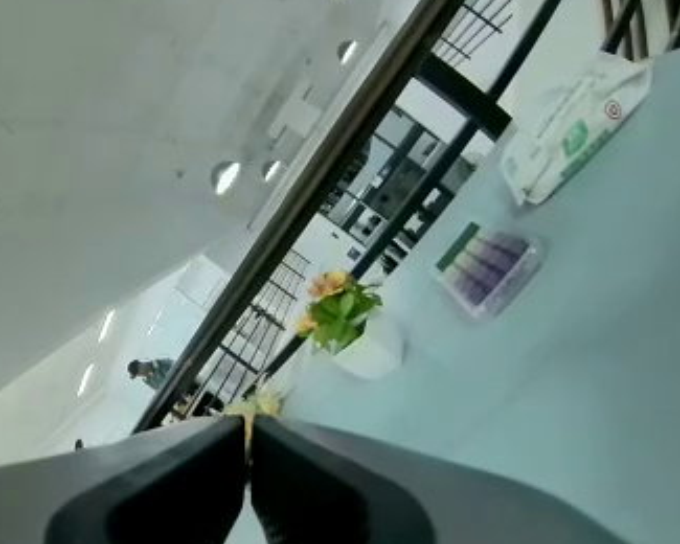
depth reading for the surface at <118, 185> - 11 ft.
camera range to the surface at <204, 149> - 15 ft.
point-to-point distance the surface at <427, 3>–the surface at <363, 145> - 1 ft.
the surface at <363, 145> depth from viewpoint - 2 ft.
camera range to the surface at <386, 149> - 23 ft.
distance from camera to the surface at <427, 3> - 2 ft.
